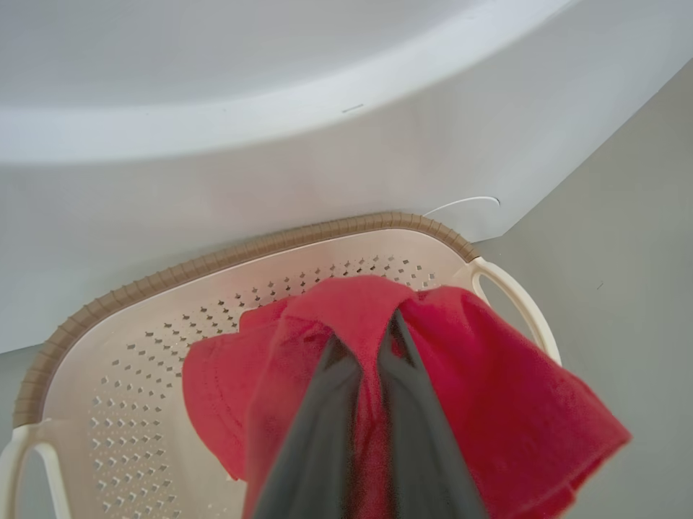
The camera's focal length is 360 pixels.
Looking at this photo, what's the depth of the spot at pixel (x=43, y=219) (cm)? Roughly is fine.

16 centimeters.

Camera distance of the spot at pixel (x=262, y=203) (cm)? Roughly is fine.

19 centimeters.

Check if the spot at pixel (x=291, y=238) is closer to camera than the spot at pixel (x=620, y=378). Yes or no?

Yes.

